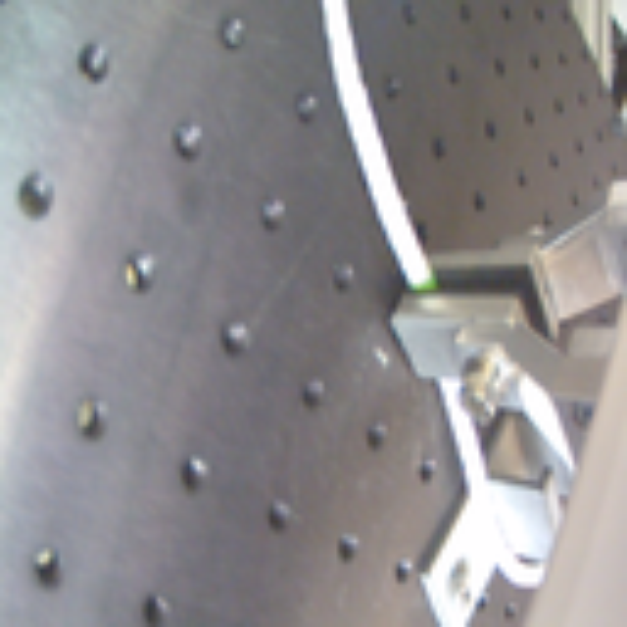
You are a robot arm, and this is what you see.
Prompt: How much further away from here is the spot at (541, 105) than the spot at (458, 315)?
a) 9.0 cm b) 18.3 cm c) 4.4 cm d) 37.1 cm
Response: a

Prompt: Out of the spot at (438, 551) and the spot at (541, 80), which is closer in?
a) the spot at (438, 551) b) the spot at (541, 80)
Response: a

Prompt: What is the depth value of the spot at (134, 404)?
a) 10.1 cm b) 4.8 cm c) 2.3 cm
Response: a

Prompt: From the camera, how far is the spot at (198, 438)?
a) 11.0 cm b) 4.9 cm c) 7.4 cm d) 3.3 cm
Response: a

